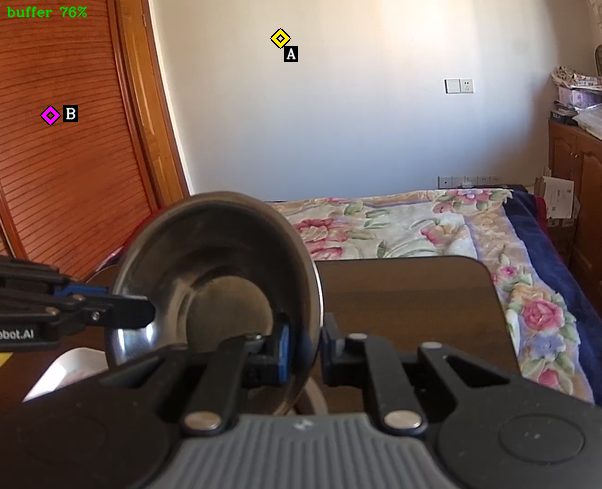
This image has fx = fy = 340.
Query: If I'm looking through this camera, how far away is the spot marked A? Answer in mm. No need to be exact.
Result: 1785 mm.
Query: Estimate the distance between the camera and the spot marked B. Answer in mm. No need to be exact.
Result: 842 mm.
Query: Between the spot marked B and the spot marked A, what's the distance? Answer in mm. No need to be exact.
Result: 1429 mm.
